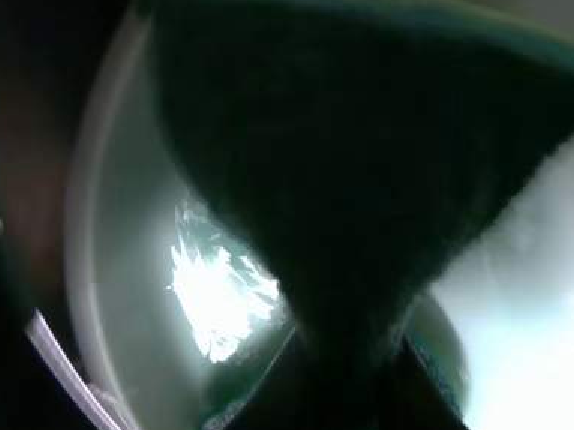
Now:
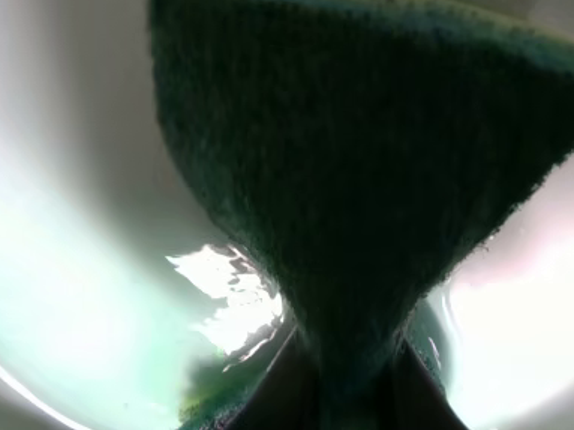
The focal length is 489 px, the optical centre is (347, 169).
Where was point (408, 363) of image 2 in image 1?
on the gripper
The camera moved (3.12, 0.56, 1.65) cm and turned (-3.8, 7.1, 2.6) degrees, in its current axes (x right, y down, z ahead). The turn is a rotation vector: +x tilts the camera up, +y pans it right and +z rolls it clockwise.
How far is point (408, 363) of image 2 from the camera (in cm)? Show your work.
In image 1: it moves with the camera, so can't triangulate
Estimated depth: about 7.3 cm
